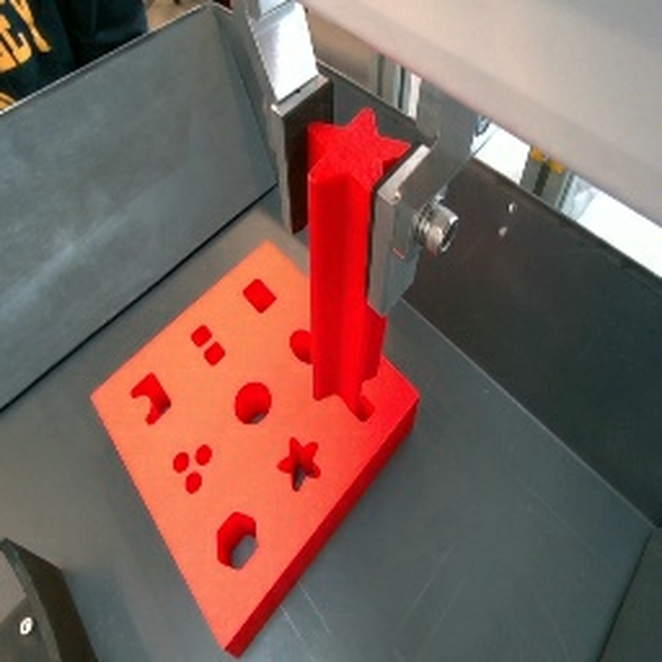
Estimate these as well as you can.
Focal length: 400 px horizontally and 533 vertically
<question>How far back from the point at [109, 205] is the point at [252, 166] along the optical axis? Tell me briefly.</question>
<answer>Around 3.7 inches deeper.</answer>
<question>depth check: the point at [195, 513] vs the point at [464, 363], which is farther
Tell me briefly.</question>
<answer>The point at [464, 363] is the more distant one.</answer>
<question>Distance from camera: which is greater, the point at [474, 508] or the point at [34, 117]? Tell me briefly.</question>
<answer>The point at [34, 117] is deeper.</answer>
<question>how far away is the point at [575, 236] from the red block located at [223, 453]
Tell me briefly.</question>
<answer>~12.6 inches</answer>
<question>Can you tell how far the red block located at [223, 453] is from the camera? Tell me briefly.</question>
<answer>Maybe 14.2 inches.</answer>
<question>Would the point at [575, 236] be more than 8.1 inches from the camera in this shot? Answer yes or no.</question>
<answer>Yes.</answer>
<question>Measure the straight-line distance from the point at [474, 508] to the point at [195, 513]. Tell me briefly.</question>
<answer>I get 10.0 inches.</answer>
